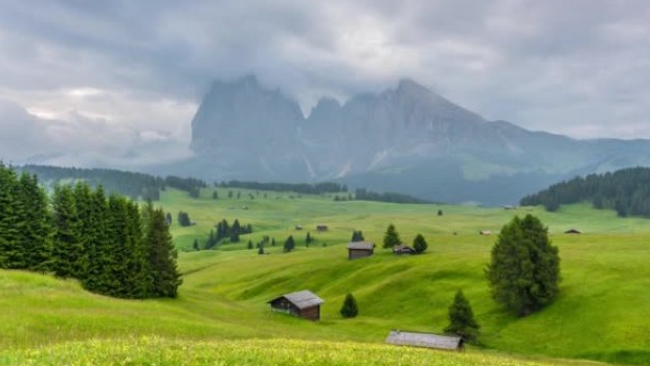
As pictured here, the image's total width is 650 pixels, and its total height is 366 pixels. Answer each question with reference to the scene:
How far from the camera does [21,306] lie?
4099 cm

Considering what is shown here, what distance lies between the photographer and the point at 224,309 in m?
76.9

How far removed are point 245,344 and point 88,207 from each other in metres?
51.6

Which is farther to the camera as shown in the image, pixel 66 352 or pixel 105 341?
pixel 105 341

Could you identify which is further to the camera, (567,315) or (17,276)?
(567,315)

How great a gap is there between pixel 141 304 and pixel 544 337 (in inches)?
2165

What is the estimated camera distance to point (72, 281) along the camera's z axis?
62.9m

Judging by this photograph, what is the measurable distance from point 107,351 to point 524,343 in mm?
65194

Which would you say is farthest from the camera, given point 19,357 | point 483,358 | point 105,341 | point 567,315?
point 567,315

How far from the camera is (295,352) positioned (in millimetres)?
24301

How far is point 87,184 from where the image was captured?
245ft

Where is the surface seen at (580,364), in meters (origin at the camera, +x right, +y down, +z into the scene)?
(26.79, 19.05, 53.04)

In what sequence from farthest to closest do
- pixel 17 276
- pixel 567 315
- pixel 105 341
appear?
pixel 567 315 → pixel 17 276 → pixel 105 341

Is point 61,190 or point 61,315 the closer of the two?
point 61,315

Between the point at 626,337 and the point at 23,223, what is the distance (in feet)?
259

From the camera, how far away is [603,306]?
73.7 meters

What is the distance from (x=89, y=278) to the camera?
2709 inches

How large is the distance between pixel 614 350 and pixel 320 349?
5169 centimetres

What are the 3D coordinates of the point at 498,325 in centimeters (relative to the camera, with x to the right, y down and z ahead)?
(2748, 2260, 7980)

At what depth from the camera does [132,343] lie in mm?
23596

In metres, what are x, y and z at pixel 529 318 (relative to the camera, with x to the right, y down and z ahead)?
(32.09, 21.31, 79.33)

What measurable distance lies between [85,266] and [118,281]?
5626 mm

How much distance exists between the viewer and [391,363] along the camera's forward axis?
923 inches
